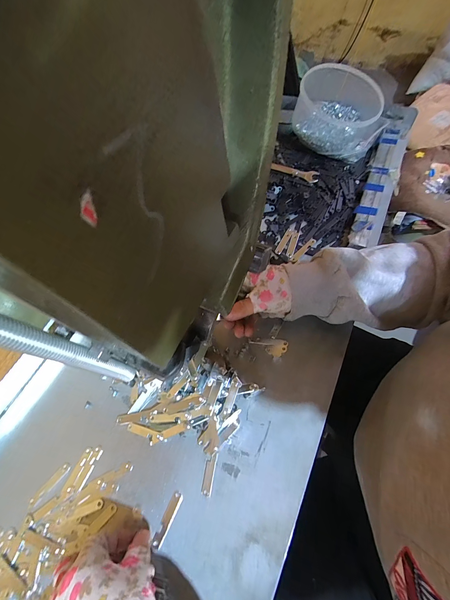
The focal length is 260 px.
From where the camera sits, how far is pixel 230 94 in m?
0.146

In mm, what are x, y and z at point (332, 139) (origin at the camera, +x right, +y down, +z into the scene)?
(202, -302, 495)

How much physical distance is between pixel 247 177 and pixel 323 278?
18.2 centimetres

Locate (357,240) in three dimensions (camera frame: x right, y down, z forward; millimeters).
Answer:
(200, -90, 398)

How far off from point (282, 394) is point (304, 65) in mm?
2069

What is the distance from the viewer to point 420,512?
0.746 feet

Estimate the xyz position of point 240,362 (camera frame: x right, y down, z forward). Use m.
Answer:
(0.021, 0.085, 0.360)

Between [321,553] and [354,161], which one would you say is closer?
[321,553]

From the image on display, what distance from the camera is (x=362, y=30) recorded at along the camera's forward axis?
74.96 inches

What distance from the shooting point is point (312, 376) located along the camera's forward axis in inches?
13.43

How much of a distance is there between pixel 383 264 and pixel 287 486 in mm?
281

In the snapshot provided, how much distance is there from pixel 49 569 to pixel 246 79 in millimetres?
472

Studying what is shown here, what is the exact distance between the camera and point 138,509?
29.7 centimetres

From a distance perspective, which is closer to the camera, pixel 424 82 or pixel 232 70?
pixel 232 70

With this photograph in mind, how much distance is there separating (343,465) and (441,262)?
1.108 feet

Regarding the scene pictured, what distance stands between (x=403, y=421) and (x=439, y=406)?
2.17 inches

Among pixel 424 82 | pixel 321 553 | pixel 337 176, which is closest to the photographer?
pixel 321 553

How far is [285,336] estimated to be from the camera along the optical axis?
1.207ft

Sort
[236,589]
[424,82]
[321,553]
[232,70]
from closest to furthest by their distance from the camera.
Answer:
[232,70], [236,589], [321,553], [424,82]

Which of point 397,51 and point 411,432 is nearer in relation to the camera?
point 411,432

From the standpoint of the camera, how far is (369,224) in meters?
0.410

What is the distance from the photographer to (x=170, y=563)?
0.893ft

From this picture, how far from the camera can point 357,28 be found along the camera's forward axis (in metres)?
1.800
